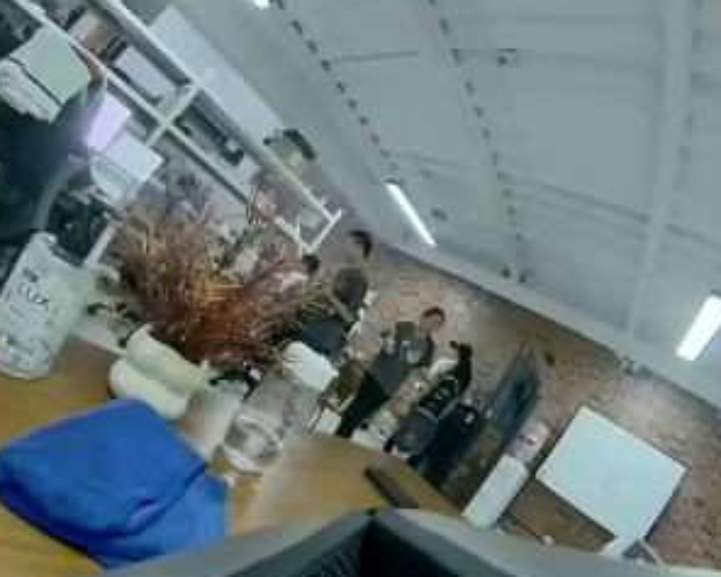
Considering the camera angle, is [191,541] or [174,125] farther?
[174,125]

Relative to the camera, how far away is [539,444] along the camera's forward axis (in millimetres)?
3056

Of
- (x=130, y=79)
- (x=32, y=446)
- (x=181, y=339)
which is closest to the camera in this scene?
(x=32, y=446)

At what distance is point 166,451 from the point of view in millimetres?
245

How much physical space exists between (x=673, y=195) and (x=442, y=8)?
186.6 centimetres

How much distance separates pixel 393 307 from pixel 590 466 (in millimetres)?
2793

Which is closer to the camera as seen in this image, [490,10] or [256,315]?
[256,315]

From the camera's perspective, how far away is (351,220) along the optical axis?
4.677 m

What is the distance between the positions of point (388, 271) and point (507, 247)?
1572 millimetres

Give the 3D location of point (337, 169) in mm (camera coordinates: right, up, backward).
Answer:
(-264, 1376, -4184)

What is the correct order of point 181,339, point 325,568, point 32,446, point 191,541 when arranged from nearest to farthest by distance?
1. point 325,568
2. point 32,446
3. point 191,541
4. point 181,339

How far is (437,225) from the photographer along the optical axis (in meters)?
4.357

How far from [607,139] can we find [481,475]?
2802 mm

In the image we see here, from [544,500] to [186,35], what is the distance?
5.300 metres

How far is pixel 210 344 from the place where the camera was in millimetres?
355

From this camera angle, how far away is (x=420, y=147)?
11.388 ft

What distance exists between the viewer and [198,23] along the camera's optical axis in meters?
2.800

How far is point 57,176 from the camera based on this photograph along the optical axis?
123.1 cm

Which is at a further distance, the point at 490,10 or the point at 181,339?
the point at 490,10

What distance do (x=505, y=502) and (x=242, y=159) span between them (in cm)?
395.2

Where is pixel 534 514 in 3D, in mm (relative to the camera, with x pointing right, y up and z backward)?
(1598, -2024, -2752)

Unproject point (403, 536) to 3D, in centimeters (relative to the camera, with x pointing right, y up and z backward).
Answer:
(1.1, -6.3, -8.0)

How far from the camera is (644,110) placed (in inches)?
66.12
